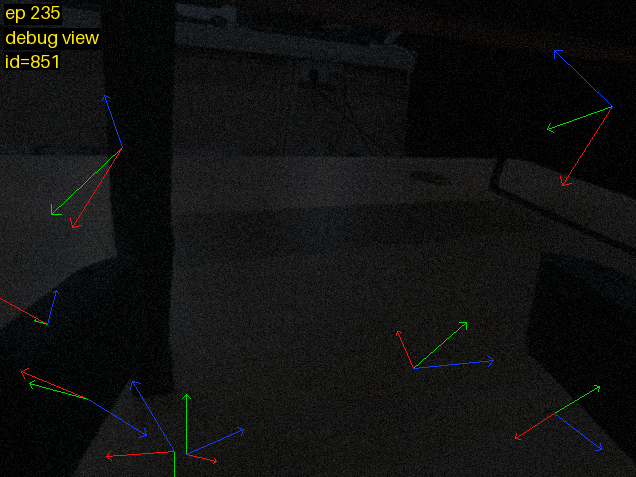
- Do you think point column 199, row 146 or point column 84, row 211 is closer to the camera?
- point column 84, row 211
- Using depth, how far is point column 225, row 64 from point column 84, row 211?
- about 125.0 cm
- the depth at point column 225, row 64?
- about 143.4 cm
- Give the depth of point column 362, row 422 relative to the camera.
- about 18.1 cm
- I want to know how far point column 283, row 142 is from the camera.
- about 167.1 cm
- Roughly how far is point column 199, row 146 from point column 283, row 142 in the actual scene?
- about 32.4 cm
